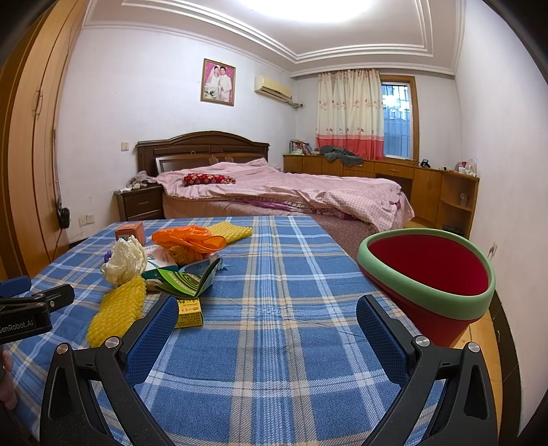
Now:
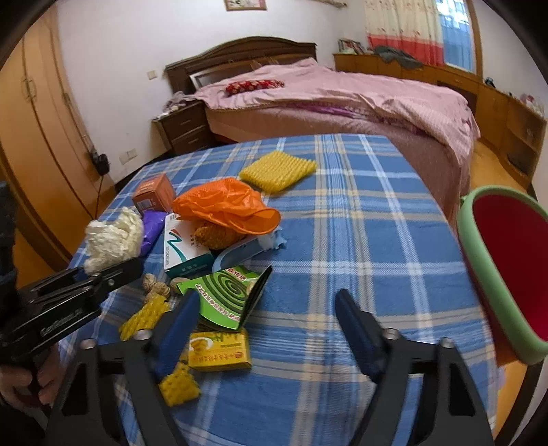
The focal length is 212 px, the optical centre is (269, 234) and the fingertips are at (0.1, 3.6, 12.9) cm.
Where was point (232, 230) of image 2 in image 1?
[193, 251]
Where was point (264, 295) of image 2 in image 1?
[212, 289]
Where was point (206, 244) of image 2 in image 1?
[176, 257]
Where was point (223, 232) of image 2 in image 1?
[188, 252]
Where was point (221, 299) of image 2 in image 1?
[184, 283]
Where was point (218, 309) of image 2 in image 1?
[182, 286]
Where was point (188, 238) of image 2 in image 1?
[160, 258]
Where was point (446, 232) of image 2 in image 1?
[346, 259]
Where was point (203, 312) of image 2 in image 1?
[172, 285]
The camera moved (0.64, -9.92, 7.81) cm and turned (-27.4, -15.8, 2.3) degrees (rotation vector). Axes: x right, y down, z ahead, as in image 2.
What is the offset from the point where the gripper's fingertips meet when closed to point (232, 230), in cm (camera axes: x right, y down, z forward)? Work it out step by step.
In image 1: (193, 251)
Lens distortion: small
Corrected for the turn = (193, 251) rotated by (27.4, 15.8, -2.3) degrees = (251, 148)
Shift in y = 148 − 230 = -82 px
Pixels from centre = 148 − 234 = -86 px
Depth = (focal length × move down − pixels from centre × move ahead) / shift = (212 × (-9.92) − (-86) × 7.81) / (-82) = (-2103.04 − (-671.66)) / (-82) = -1431.38 / (-82) = 17.5 cm
Right of the camera = (x − centre x) × depth / focal length = (232 − 269) × 17.5 / 212 = -3.1 cm
Down from the camera = (y − centre y) × depth / focal length = (230 − 234) × 17.5 / 212 = -0.3 cm
From the fingertips = (right, down, depth) − fingertips = (-3.1, -0.3, 17.5) − (0.1, 3.6, 12.9) = (-3.2, -3.9, 4.6) cm
Between the fingers? no
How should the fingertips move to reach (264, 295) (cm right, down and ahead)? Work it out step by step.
In image 1: (212, 289)
Lens distortion: small
Corrected for the turn = (212, 289) rotated by (27.4, 15.8, -2.3) degrees = (273, 186)
Shift in y = 186 − 295 = -109 px
Pixels from centre = 186 − 234 = -48 px
Depth = (focal length × move down − pixels from centre × move ahead) / shift = (212 × (-9.92) − (-48) × 7.81) / (-109) = (-2103.04 − (-374.88)) / (-109) = -1728.16 / (-109) = 15.9 cm
Right of the camera ≈ -0.4 cm
Down from the camera ≈ 4.7 cm
From the fingertips = (right, down, depth) − fingertips = (-0.4, 4.7, 15.9) − (0.1, 3.6, 12.9) = (-0.5, 1.1, 3.0) cm
Between the fingers? no
